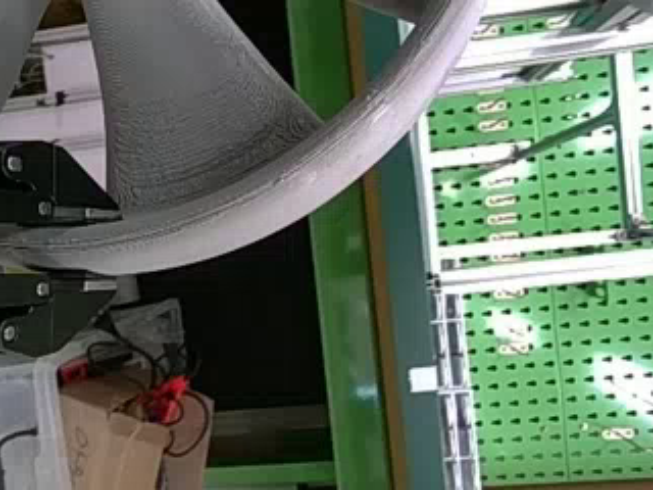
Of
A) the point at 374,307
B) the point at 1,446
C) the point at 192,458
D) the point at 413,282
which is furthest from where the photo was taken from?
the point at 192,458

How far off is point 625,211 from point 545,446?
768 mm

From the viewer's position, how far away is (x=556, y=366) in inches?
48.28

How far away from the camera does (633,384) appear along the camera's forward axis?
1.226 meters

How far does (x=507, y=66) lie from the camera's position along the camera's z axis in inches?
16.91

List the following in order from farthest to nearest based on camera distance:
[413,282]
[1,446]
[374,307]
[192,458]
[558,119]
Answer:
1. [558,119]
2. [192,458]
3. [1,446]
4. [374,307]
5. [413,282]

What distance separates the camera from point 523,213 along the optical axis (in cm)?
121.7

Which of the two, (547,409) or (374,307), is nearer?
(374,307)

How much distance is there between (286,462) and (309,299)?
43.7cm

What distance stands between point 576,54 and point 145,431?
2.441 feet

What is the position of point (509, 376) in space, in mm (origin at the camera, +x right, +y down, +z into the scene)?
(493, 358, 1227)

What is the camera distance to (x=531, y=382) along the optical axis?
1228 millimetres

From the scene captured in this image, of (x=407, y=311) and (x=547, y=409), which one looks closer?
(x=407, y=311)

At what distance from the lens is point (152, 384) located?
76.3 cm

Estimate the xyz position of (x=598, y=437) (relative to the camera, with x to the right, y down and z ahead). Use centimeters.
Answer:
(73.3, 52.2, 123.1)

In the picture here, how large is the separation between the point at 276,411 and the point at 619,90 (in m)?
1.108

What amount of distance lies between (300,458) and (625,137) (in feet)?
3.319

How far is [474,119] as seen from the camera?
1.213 m

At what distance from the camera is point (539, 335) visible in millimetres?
1225

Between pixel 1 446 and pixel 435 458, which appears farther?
pixel 1 446

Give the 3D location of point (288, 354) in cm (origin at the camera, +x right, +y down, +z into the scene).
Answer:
(-11.2, 31.7, 127.3)

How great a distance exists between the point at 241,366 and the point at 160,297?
0.314 m

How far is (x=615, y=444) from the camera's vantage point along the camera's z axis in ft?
4.040
